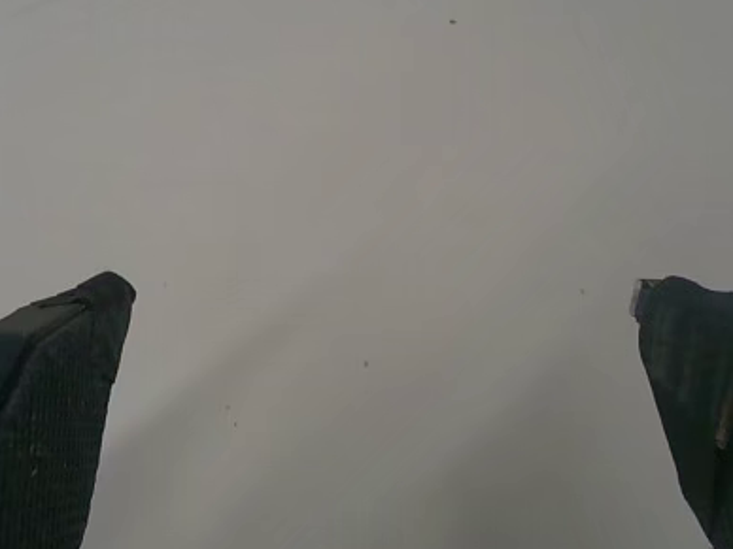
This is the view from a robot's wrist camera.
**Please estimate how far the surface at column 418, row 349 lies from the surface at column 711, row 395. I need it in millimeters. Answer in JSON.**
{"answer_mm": 100}

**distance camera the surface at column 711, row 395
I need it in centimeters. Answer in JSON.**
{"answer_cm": 8.3}

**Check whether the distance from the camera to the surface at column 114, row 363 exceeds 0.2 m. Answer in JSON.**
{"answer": false}

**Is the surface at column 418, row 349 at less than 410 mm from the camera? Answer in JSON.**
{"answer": true}

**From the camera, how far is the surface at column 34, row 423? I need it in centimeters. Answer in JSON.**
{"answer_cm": 6.9}

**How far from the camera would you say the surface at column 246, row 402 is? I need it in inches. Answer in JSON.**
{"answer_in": 6.8}

